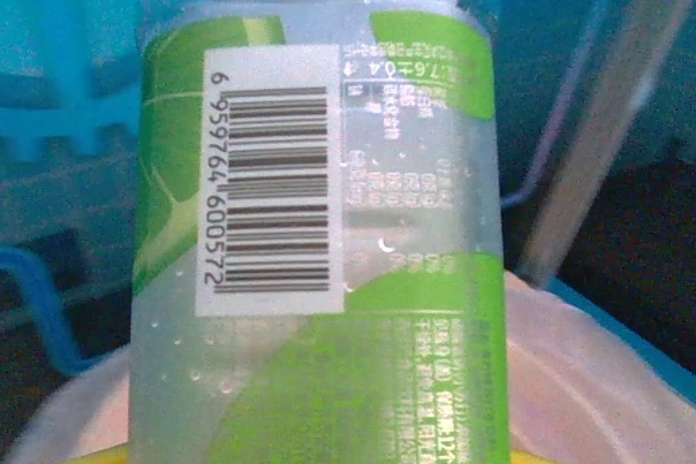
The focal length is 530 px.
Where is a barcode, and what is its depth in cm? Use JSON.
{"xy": [275, 192], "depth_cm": 6.0}
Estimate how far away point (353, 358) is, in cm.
5.7
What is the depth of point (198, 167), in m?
0.06
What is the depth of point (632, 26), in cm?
57.3
